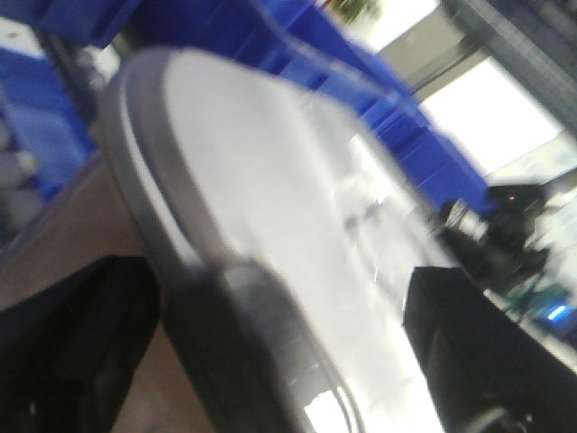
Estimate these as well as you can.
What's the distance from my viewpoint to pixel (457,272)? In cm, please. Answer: Around 10.4 centimetres.
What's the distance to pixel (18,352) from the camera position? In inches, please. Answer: Close to 2.7 inches.
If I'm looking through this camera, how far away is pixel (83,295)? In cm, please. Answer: I'd say 9.2 centimetres.
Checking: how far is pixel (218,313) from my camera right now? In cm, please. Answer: Its depth is about 11.2 centimetres.
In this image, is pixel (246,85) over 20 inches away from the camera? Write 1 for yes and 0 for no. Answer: 0
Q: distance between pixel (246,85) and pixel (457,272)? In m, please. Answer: Straight line: 0.126 metres.
